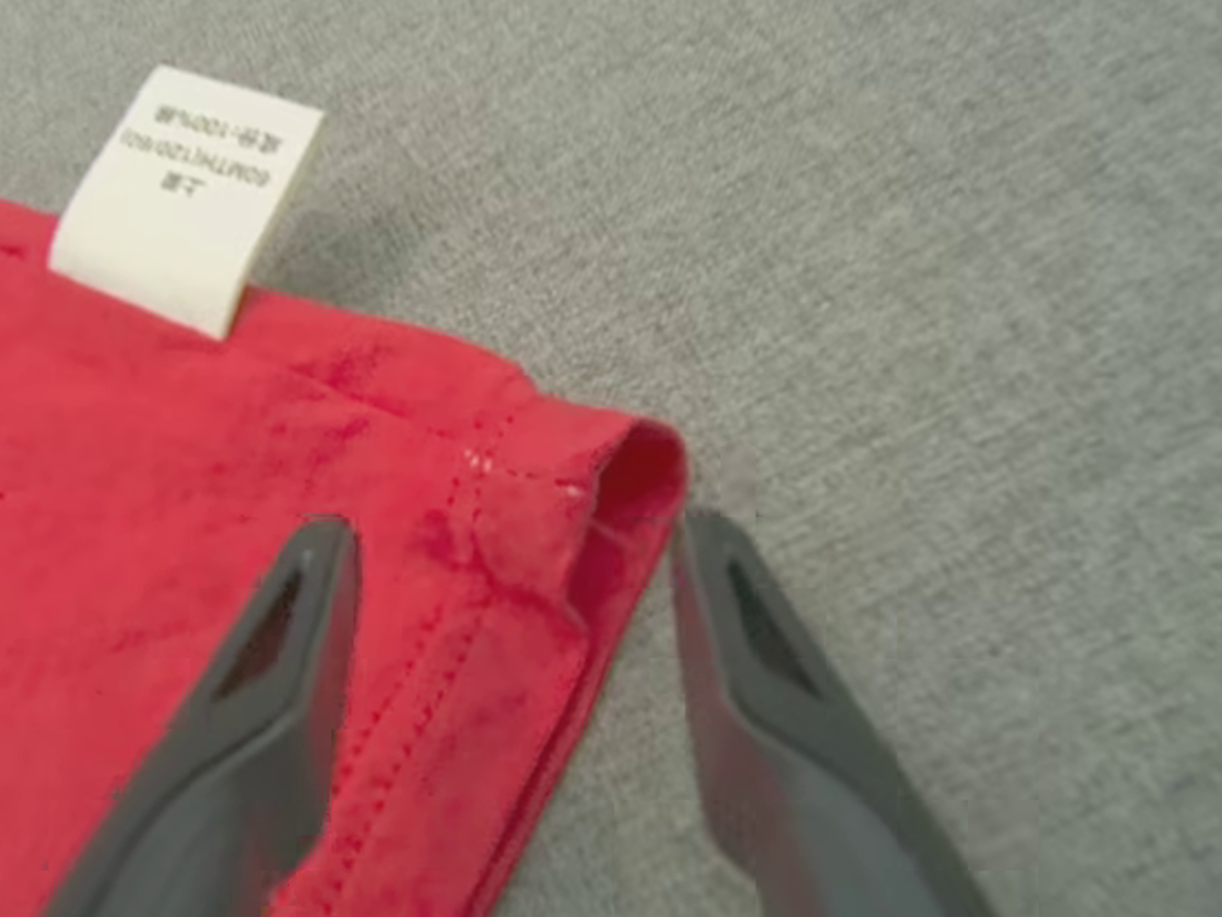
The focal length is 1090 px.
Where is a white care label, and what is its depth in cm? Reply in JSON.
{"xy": [193, 173], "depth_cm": 13.9}
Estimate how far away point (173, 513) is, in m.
0.137
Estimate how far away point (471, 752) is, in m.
0.116
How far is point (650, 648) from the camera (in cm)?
11.6
